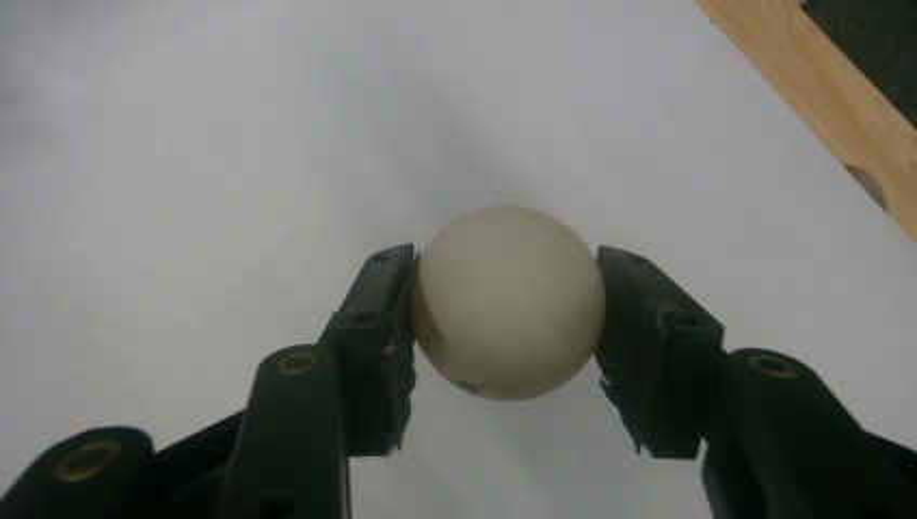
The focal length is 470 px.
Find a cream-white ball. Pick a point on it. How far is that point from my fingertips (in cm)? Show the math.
Where the fingertips would meet: pixel (495, 286), depth ≈ 11.2 cm
Cream-white ball: pixel (504, 297), depth ≈ 8.7 cm
Ahead = object depth - fingertip depth = 8.7 - 11.2 = -2.5 cm
Right of the fingertips ≈ 0.0 cm
Down from the fingertips ≈ 0.1 cm
Distance = √(ahead² + right² + down²) = √((-2.5)² + 0.0² + 0.1²) = 2.5 cm
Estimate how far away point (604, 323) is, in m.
0.10
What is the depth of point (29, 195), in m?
0.22
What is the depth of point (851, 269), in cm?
27.9
